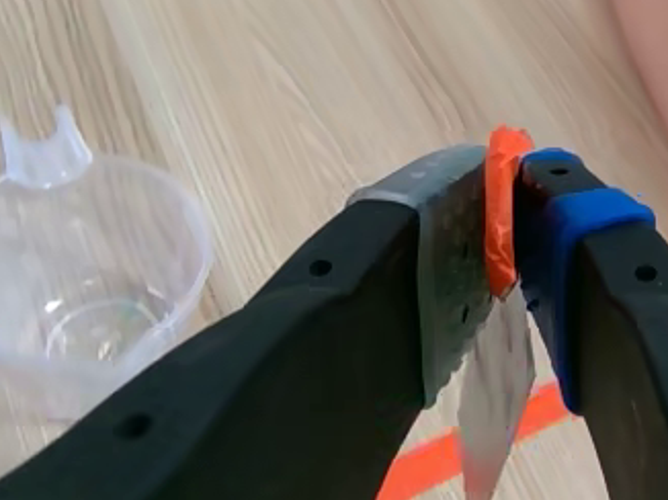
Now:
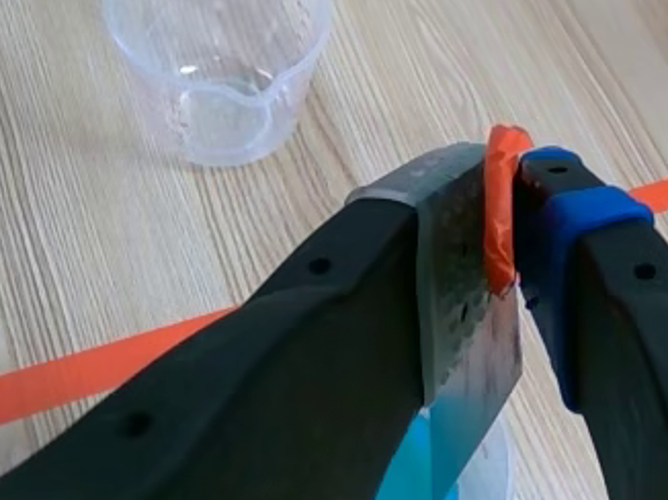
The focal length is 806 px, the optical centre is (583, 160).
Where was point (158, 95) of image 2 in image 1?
[2, 366]
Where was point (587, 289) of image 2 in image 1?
on the gripper
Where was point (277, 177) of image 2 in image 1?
hidden
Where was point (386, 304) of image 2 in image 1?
on the gripper
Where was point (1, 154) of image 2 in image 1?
out of view
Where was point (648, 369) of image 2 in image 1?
on the gripper
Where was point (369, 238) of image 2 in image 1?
on the gripper
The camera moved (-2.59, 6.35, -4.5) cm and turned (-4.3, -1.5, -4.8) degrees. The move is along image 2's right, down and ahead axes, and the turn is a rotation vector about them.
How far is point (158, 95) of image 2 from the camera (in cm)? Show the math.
Same point in image 1: (2, 366)
Lens distortion: too large to triangulate
Depth ≈ 34.3 cm
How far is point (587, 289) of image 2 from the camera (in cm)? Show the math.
Same point in image 1: it moves with the camera, so can't triangulate
Depth ≈ 9.7 cm
